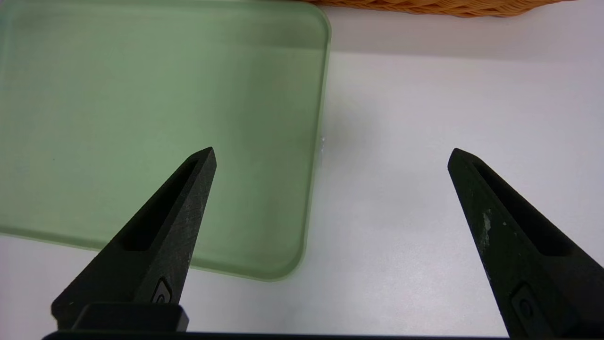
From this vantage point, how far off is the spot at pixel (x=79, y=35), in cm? 34.4cm.
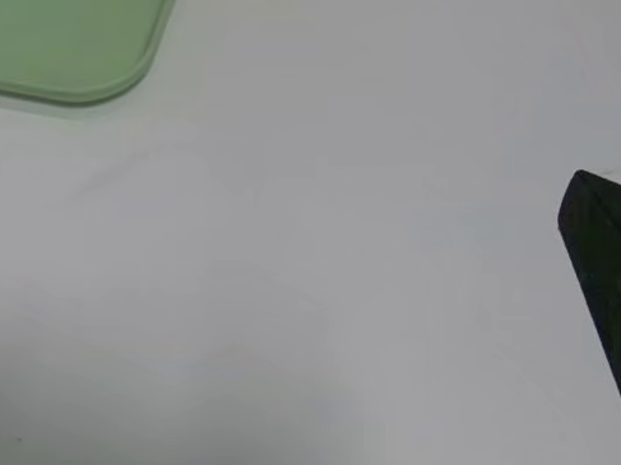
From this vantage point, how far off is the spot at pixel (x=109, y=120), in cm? 35.2cm.
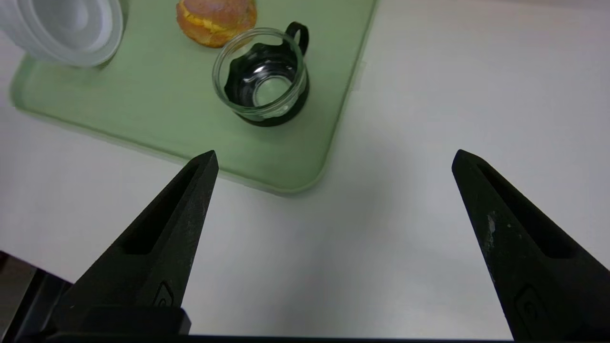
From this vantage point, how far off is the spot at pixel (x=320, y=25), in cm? 30.8cm.
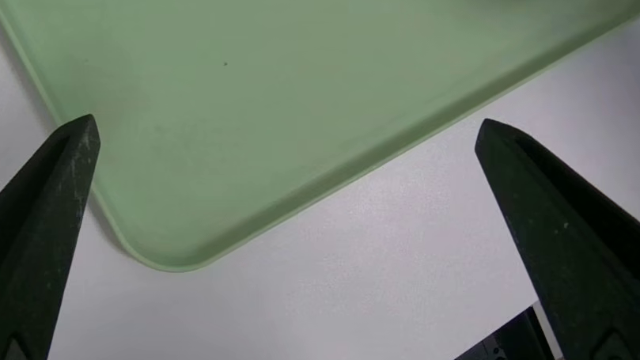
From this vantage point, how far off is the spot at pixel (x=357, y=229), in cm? 30.5cm.
